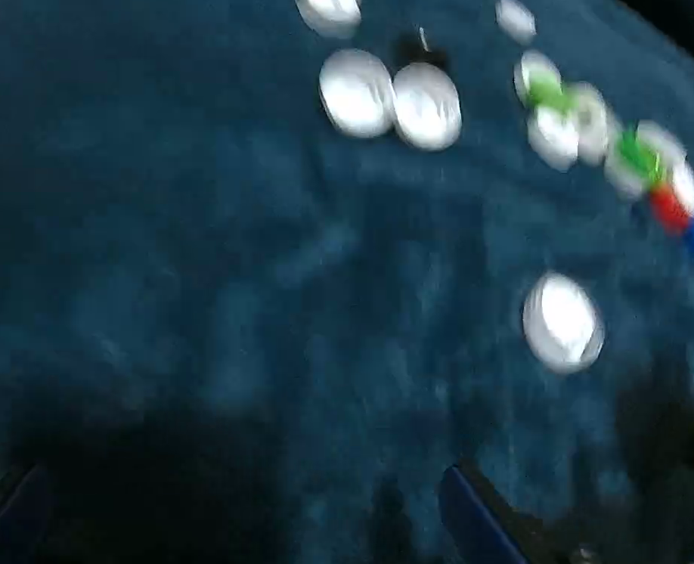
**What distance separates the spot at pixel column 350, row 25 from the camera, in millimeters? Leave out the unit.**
231

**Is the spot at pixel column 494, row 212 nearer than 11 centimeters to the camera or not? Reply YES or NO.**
NO

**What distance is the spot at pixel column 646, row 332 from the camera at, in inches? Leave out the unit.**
8.6

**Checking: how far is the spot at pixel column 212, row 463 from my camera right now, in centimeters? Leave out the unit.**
13.4

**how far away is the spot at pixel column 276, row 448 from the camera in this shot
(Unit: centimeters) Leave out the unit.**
14.3

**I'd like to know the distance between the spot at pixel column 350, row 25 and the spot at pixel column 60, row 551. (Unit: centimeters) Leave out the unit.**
27.4

